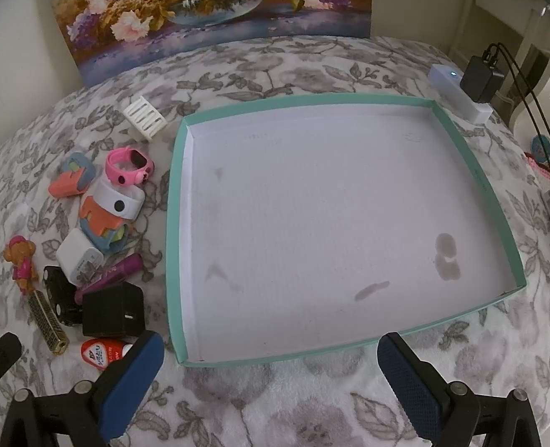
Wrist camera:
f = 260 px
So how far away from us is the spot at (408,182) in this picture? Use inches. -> 8.7
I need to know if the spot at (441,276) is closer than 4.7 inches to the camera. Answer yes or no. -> no
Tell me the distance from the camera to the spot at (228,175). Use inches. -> 9.3
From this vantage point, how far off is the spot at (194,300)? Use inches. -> 7.3
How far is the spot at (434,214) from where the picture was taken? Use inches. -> 8.1
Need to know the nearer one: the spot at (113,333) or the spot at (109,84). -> spot at (113,333)
